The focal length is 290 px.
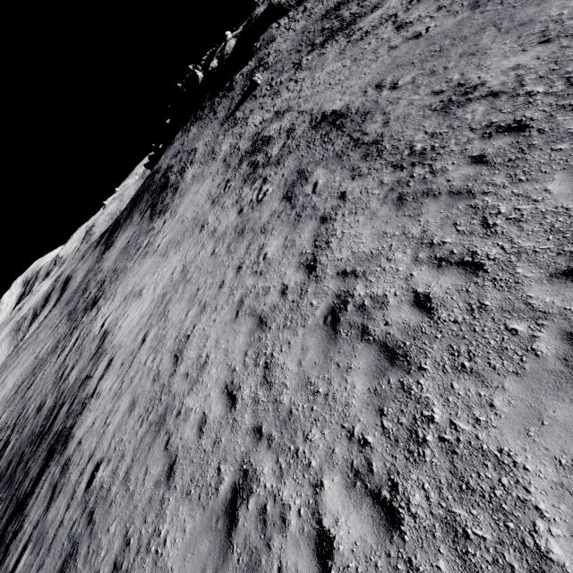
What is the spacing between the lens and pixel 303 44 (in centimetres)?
3378

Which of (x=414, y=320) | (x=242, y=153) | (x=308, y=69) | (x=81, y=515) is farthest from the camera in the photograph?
(x=308, y=69)

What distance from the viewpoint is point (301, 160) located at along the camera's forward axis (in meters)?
15.3

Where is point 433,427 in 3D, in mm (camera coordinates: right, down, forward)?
(2037, 1950, 3963)

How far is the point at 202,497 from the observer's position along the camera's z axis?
18.7 feet

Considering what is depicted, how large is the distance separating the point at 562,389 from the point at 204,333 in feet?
29.6

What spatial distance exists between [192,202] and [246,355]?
23834 millimetres

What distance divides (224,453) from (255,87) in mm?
43580

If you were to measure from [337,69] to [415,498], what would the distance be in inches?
1034

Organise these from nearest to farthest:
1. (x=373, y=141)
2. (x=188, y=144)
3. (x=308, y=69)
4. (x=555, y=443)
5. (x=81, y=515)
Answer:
(x=555, y=443)
(x=81, y=515)
(x=373, y=141)
(x=308, y=69)
(x=188, y=144)

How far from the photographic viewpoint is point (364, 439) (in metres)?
4.44

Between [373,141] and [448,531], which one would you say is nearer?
[448,531]

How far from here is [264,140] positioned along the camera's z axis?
23.8 meters

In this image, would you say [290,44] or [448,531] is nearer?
[448,531]

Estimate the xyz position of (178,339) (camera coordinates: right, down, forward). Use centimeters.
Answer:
(-415, 205, 1101)

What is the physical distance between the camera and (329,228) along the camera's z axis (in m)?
9.09

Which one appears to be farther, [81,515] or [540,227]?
[81,515]

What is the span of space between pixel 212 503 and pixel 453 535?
419 centimetres

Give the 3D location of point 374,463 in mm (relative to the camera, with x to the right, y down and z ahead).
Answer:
(1276, 2558, 4145)

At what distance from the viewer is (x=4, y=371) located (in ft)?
138

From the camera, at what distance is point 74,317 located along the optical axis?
102 ft

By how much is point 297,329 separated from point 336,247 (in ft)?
8.98

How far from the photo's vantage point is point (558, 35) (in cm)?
791
